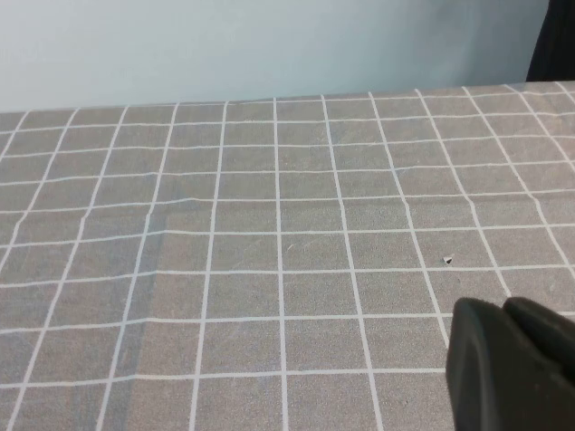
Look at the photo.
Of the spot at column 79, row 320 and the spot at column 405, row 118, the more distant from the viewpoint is the spot at column 405, row 118.
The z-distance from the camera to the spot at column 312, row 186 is 52.0 cm.
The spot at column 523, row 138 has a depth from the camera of 58.1 cm.
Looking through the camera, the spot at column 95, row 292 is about 41.9 cm away.
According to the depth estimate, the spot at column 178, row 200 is 50.5 cm from the camera.
